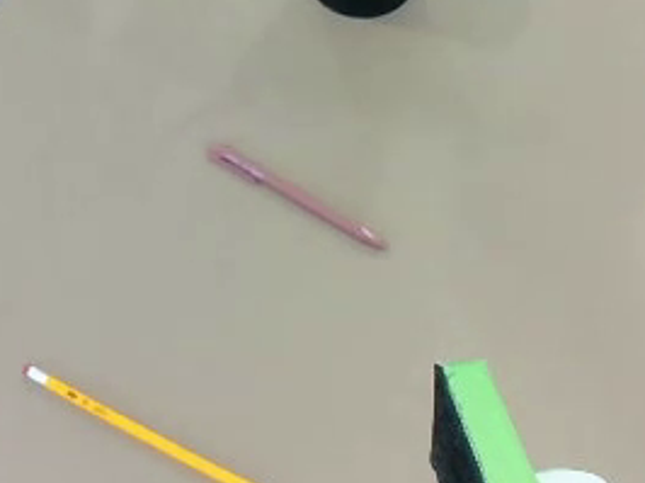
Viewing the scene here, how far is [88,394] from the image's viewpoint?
54.0 cm

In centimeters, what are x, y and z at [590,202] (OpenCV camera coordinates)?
(18.6, -2.4, 59.1)

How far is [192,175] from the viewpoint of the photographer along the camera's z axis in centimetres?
60.1

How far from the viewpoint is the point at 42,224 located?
586 millimetres

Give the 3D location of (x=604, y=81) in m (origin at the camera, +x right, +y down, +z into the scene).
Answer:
(0.214, -0.115, 0.629)

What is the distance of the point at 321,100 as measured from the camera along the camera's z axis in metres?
0.62

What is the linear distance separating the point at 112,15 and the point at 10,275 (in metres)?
0.22

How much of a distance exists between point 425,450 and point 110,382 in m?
0.20

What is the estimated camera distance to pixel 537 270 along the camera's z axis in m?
0.57

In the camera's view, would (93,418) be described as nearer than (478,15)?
Yes

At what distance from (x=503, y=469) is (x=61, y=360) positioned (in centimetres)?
47.4

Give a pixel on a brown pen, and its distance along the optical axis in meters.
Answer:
(301, 197), 0.591 meters

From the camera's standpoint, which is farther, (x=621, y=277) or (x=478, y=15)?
(x=478, y=15)

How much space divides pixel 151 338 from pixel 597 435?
0.953 ft

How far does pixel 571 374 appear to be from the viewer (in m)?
0.55

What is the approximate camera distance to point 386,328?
55.9cm

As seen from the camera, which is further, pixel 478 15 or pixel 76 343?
pixel 478 15

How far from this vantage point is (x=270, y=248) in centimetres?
57.9

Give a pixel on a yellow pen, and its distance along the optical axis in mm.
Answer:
[156,440], 523 mm
